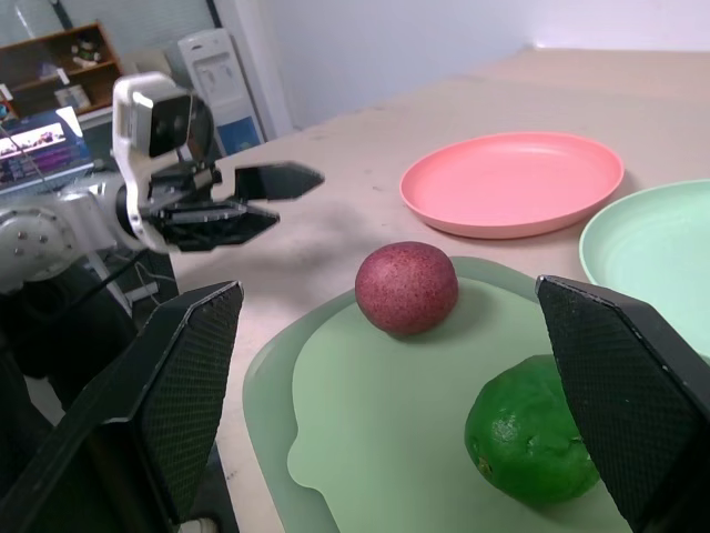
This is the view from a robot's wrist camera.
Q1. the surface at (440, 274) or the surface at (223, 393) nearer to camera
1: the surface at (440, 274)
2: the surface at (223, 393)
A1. 2

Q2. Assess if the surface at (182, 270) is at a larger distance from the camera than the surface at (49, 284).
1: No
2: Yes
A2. 2

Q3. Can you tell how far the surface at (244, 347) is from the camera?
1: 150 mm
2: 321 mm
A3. 2

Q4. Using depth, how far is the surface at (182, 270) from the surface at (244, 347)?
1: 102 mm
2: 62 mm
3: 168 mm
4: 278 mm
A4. 3

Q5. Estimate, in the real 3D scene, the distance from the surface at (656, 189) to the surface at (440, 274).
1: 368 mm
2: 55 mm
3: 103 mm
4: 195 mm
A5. 4

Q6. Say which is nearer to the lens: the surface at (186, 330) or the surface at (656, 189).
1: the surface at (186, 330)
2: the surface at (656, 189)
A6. 1

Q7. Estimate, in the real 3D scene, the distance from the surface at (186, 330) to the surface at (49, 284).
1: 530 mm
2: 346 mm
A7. 2

